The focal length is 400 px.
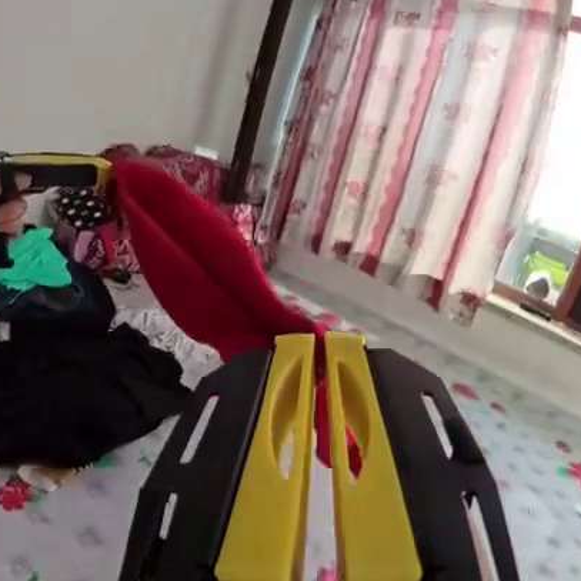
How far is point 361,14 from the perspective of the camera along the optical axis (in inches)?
104.31

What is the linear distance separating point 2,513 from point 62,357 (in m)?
0.525

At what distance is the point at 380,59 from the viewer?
8.554 ft

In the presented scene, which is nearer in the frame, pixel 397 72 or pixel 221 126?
pixel 397 72

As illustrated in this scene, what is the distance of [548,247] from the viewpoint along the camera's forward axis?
7.737 ft

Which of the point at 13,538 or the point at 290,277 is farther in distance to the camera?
the point at 290,277

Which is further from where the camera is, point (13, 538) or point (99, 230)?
point (99, 230)

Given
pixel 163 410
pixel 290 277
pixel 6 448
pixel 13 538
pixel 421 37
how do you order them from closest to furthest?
pixel 13 538, pixel 6 448, pixel 163 410, pixel 421 37, pixel 290 277

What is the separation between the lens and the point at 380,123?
8.845ft

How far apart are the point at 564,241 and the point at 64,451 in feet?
9.486

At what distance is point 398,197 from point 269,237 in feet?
3.654

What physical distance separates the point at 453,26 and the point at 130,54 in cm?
228.0

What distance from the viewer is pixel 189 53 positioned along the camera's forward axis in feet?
9.574

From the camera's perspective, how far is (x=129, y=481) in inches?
39.98

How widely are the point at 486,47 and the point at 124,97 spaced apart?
8.353 ft

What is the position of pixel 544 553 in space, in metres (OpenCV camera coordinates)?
(0.919, 0.910, 1.056)

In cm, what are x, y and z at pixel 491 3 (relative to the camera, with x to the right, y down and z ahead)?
(129.8, -195.3, 212.0)

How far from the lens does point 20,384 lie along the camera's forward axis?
1.023 metres

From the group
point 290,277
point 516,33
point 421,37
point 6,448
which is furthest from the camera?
point 290,277

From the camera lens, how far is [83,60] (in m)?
2.423

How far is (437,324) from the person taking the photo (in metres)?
2.603

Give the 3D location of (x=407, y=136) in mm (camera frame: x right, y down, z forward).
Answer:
(783, -1059, 2577)

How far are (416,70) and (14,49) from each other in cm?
268.5
